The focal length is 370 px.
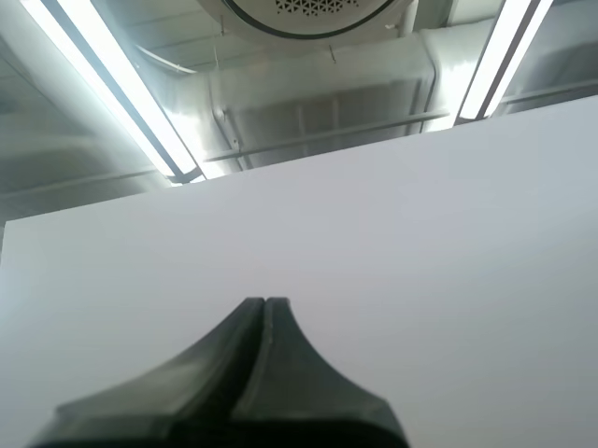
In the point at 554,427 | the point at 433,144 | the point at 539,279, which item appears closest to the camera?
the point at 554,427

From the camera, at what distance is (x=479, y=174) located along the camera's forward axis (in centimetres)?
57.5

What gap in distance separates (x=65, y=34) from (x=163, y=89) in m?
0.880

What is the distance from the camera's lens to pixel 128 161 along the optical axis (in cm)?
241.4

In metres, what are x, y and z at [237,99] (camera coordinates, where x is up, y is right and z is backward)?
(0.743, -0.407, -2.174)

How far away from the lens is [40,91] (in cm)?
191.0

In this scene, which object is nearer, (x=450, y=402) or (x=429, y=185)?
(x=450, y=402)

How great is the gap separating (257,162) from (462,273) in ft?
7.342

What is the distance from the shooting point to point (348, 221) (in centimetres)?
56.6

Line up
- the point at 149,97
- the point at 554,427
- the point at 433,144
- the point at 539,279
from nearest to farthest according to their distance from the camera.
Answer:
the point at 554,427, the point at 539,279, the point at 433,144, the point at 149,97

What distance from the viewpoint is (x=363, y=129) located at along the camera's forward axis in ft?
8.268

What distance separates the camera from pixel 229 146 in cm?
243.0

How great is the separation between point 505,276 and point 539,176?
0.179 meters

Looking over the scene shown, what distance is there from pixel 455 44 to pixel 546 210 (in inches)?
79.34

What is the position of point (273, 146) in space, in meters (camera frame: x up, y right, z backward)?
(0.536, -0.225, -2.526)

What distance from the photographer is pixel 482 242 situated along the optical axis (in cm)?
53.4

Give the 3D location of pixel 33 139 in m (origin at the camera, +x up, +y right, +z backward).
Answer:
(0.502, -1.633, -2.153)

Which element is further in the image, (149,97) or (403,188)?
(149,97)

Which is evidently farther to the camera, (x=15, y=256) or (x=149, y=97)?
(x=149, y=97)

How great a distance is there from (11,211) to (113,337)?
2822 mm

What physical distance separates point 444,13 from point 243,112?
4.424ft

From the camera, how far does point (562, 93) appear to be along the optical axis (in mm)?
2432

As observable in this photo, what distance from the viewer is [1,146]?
2.156m
